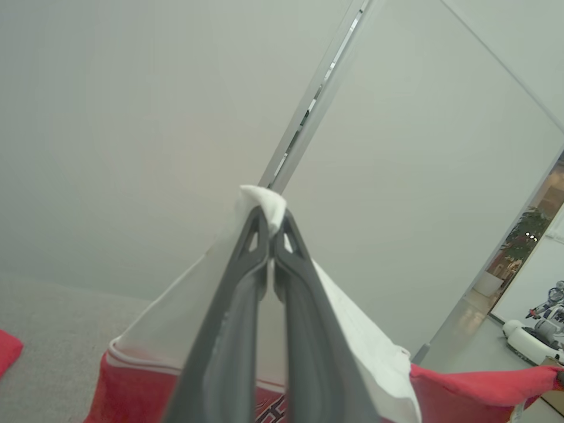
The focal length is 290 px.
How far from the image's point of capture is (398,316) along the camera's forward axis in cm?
119.7

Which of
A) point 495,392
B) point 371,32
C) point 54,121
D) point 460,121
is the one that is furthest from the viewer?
point 460,121

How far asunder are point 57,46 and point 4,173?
0.294m

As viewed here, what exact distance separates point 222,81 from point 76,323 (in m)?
0.558

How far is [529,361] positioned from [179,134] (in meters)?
3.636

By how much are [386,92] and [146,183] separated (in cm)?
69.1

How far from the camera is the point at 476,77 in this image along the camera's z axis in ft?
2.942

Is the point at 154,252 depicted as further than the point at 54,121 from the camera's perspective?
Yes

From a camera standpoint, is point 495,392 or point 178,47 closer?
point 495,392

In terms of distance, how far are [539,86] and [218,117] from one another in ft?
3.617

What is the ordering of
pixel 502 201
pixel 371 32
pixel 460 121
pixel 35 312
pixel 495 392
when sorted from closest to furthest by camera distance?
1. pixel 495 392
2. pixel 35 312
3. pixel 371 32
4. pixel 460 121
5. pixel 502 201

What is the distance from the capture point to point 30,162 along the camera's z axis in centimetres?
56.7

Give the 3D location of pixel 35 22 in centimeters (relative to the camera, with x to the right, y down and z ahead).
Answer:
(-46.9, -36.3, 48.1)

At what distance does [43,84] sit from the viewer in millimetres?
525

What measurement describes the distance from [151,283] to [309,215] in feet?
1.621

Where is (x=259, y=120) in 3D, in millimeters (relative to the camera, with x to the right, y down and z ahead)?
(-58, -231, 721)

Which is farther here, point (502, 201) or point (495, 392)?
point (502, 201)

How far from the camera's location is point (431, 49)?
81.1 cm

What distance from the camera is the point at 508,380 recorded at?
10.78 inches

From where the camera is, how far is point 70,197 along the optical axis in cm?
62.4

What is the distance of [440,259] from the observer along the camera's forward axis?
3.772ft

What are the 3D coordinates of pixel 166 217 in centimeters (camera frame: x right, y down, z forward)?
(-30.1, 1.6, 72.8)

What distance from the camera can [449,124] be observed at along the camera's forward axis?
3.046ft
